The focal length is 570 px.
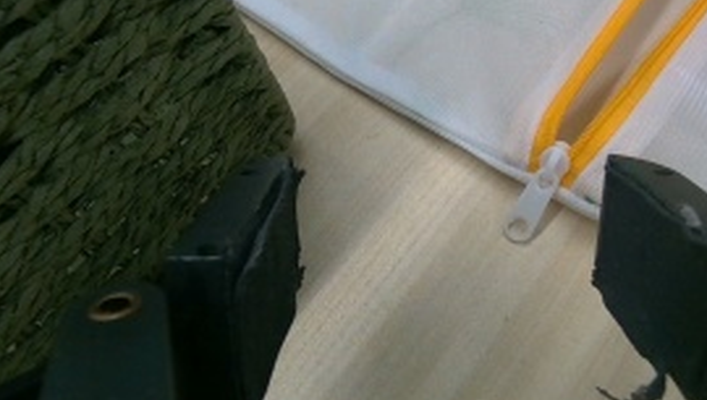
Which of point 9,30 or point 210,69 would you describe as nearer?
point 9,30

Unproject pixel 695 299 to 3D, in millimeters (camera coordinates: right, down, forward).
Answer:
(44, 13, 71)

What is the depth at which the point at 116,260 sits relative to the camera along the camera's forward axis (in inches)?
5.37

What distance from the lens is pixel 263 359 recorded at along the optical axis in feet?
0.267

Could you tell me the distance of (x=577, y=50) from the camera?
17.0cm

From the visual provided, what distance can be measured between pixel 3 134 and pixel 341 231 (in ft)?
0.285

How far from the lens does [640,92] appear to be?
16.0cm

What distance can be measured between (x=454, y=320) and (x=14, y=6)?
0.117m

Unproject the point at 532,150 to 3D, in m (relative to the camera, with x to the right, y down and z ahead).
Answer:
(0.051, -0.014, 0.158)

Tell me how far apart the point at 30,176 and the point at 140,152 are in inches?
0.84

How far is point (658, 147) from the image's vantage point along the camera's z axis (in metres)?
0.154

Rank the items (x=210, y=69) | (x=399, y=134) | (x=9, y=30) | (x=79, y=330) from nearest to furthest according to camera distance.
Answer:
(x=79, y=330) < (x=9, y=30) < (x=210, y=69) < (x=399, y=134)

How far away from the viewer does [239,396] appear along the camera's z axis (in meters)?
0.073

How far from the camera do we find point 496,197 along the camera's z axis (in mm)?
159

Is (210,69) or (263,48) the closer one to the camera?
(210,69)

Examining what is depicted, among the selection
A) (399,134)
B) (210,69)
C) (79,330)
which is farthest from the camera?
(399,134)

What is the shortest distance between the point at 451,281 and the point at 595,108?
0.067m

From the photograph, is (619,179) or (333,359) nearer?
(619,179)

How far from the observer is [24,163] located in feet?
0.335

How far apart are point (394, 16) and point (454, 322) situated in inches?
3.96

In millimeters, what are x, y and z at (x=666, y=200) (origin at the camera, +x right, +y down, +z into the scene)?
(46, 0, 79)

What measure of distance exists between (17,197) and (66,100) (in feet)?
0.066

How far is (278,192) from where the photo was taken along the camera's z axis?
93mm
